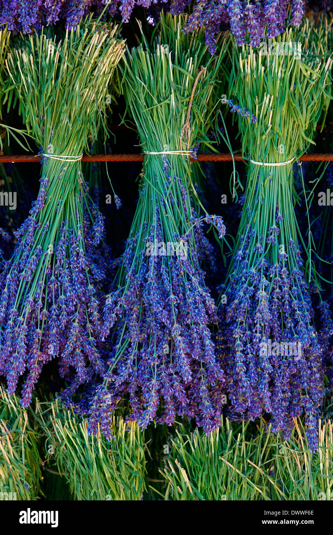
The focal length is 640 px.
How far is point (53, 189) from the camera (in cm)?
65.3
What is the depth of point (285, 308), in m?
0.631
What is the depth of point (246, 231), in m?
0.655
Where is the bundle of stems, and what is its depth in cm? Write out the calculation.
Position in the image: (166, 242)
Opposite edges: (160, 419), (176, 17)
Size in the image = sqrt((176 - 160)^2 + (419 - 17)^2) = 402 px
True size: about 40.0 cm
Distance = focal length * true size / size in the image = 640 * 40.0 / 402 = 63.7 cm
